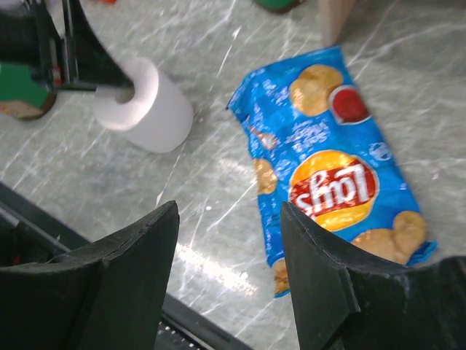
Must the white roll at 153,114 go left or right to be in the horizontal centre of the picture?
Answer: right
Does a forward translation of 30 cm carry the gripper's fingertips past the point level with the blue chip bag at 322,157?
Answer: yes
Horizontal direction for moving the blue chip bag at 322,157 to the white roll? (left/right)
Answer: left
